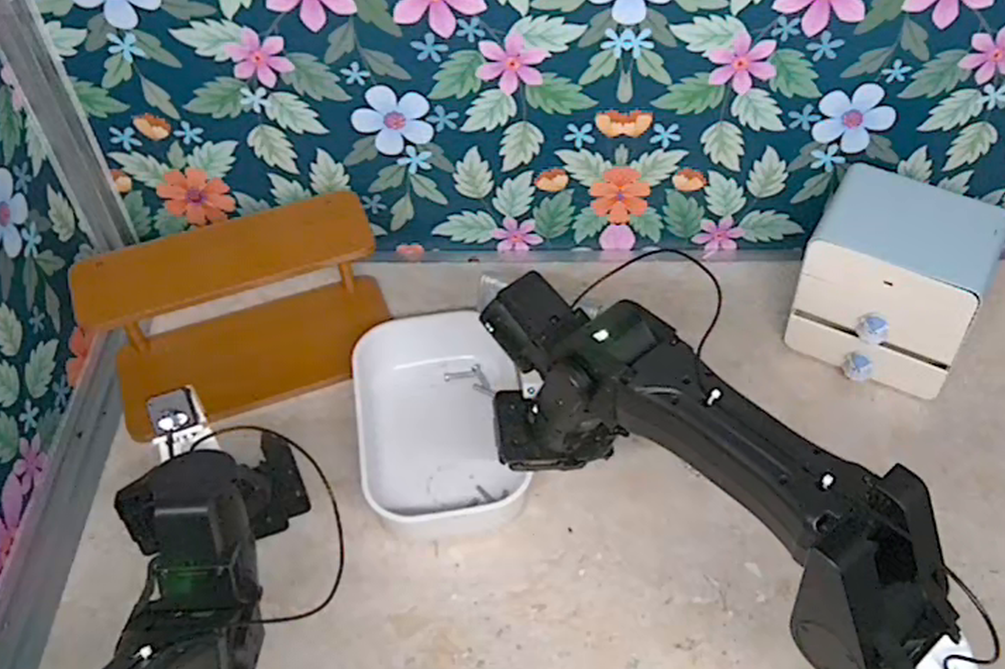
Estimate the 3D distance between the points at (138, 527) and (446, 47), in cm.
54.9
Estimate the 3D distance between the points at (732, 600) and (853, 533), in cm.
30.5
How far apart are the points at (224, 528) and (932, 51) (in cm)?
82.8
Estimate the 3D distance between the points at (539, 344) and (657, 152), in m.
0.446
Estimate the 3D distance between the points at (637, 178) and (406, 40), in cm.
30.3
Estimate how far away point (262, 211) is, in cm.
120.5
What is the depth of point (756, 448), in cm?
66.9
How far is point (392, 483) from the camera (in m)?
1.029
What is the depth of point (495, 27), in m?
1.034
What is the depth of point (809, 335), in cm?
109.1
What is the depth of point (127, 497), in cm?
81.5
